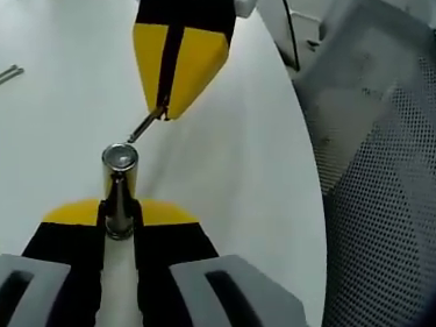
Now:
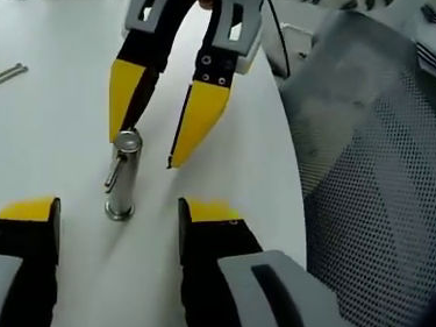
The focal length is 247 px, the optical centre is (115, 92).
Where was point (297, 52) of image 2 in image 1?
[305, 40]
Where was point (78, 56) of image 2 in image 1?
[79, 53]
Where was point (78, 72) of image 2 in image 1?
[79, 70]
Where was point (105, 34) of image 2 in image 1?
[109, 28]
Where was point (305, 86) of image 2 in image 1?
[318, 75]
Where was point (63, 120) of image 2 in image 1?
[63, 123]
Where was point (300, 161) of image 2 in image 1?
[316, 155]
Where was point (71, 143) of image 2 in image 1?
[72, 148]
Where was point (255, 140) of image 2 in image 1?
[269, 135]
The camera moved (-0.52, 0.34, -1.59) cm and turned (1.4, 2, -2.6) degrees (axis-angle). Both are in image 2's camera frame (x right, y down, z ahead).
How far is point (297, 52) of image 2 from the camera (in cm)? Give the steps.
Match in image 1: (305, 40)
Lens distortion: too large to triangulate
Estimated depth ≈ 127.9 cm
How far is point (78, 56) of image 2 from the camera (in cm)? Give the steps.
Match in image 1: (79, 53)
Lens distortion: small
Without the rotation = (79, 53) rotated by (-1.4, -2, 2.6) degrees = (72, 57)
Parallax in x = 72 - 78 = -6 px, too small to triangulate
Estimated depth ≈ 32.5 cm
